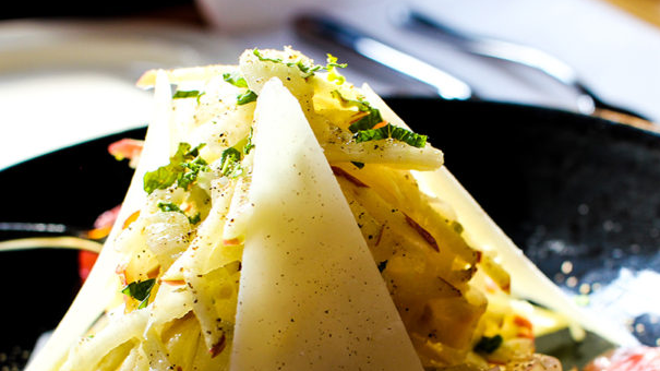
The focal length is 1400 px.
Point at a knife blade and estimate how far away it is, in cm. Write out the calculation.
Location: (381, 54)
Opposite edges: (294, 20), (472, 94)
Apparent span = √((472 - 294)² + (94 - 20)²) = 193 px
Actual span ≈ 6.6 cm
Depth = focal length · actual span / apparent span = 1400 · 6.6 / 193 = 47.9 cm
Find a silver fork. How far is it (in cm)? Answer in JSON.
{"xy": [552, 69], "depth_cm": 46.6}
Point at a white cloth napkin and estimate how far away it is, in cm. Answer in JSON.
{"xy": [548, 28], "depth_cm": 51.7}
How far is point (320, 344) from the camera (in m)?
0.273
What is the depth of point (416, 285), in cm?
30.6
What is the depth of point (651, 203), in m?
0.356
